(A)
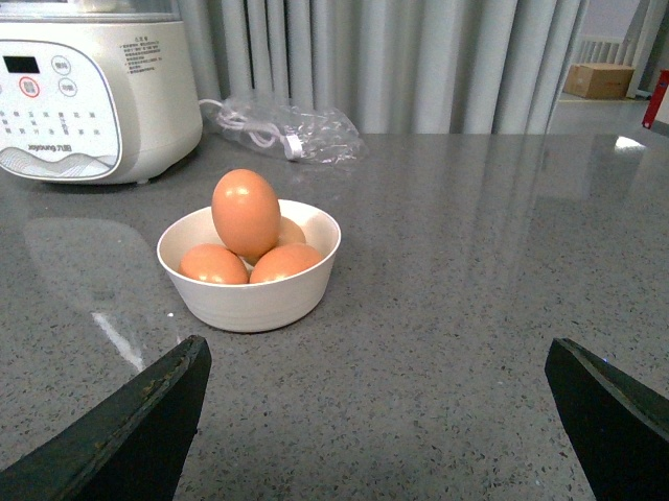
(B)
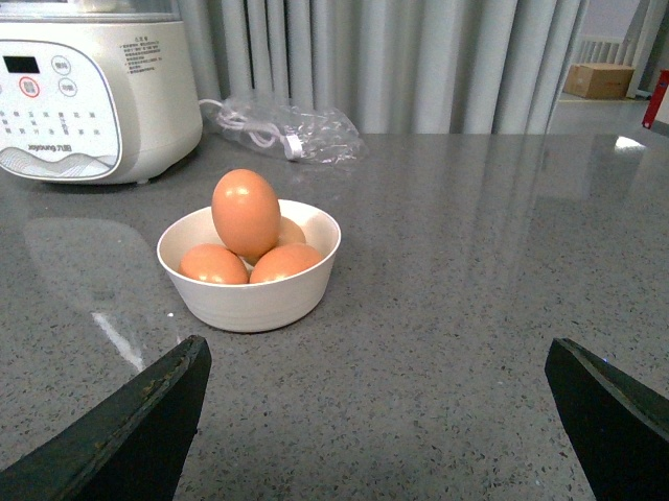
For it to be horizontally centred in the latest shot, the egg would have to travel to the right.
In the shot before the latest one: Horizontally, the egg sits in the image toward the left.
